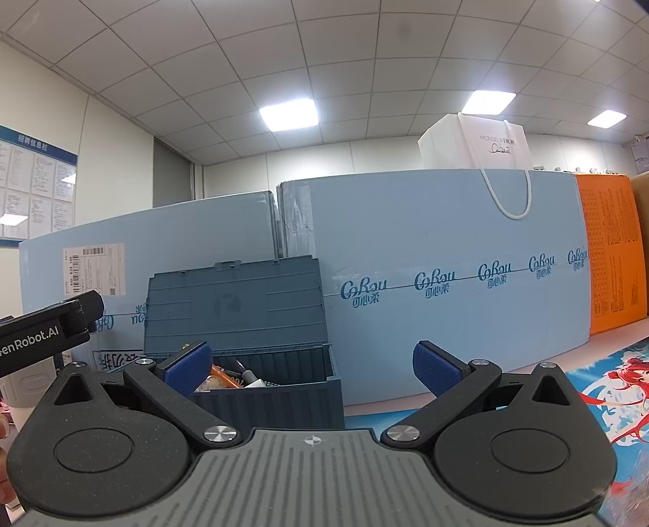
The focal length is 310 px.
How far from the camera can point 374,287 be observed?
13.85 inches

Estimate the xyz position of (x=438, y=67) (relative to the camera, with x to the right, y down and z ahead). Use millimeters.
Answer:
(1102, -1853, 2382)

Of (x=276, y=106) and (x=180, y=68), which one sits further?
(x=276, y=106)

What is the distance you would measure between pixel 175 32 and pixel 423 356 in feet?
8.00

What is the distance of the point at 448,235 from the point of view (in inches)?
14.05

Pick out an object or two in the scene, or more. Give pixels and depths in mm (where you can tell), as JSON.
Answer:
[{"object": "dark blue storage box", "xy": [276, 392], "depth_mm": 191}, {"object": "printed cartoon mat", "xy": [614, 384]}, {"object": "orange carton", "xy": [610, 255]}, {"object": "white paper bag", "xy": [476, 142], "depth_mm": 385}]

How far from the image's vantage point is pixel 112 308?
14.28 inches

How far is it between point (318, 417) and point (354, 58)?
2780 mm

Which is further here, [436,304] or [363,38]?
[363,38]

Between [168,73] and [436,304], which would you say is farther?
[168,73]

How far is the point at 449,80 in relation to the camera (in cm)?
261.3

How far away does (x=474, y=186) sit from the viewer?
0.36m

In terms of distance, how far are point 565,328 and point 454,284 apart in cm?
21.9

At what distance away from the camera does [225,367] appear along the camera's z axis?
0.956 ft

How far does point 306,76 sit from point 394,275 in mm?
2751

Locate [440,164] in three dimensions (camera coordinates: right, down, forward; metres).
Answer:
(0.174, -0.148, 0.428)

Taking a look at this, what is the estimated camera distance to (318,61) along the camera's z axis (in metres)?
2.27

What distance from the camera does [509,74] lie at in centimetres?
234.9
